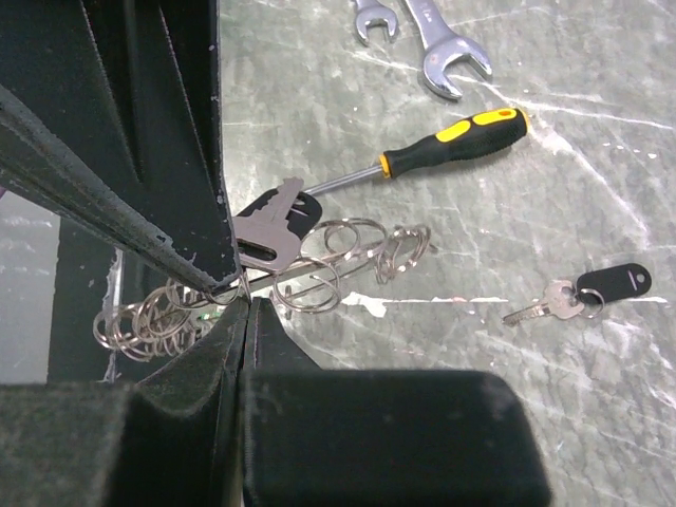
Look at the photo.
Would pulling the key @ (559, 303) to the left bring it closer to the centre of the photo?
Yes.

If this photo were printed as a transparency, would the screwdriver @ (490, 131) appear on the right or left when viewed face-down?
Left.

